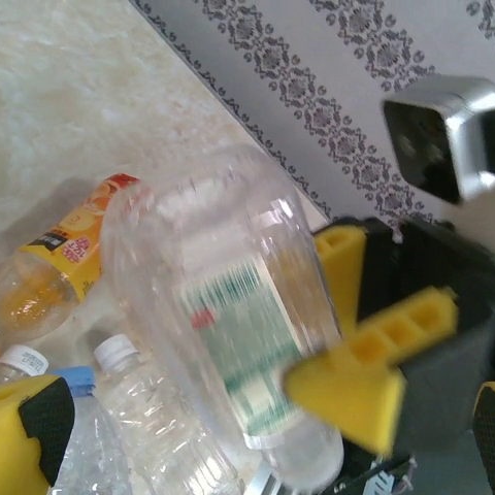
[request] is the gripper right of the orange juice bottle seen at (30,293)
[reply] Yes
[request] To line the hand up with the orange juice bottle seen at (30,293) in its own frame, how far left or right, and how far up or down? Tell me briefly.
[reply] Move 176 mm left and 84 mm down.
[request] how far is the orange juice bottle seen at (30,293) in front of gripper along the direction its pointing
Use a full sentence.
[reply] The forward distance from the fingertips along the approach axis to the orange juice bottle seen at (30,293) is 179 mm.
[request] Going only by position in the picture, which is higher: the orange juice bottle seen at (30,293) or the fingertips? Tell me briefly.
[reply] In the picture, the orange juice bottle seen at (30,293) appears higher than the fingertips.
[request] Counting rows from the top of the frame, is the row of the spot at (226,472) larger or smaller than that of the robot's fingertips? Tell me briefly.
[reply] The row number is larger for the spot at (226,472).
